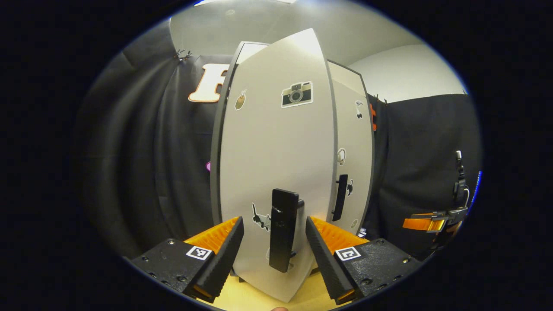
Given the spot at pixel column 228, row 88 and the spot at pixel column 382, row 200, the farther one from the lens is the spot at pixel column 382, row 200.
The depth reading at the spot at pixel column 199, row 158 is 24 in.
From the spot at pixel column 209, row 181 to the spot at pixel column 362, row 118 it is 29 in.
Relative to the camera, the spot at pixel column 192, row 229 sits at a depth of 23 in.
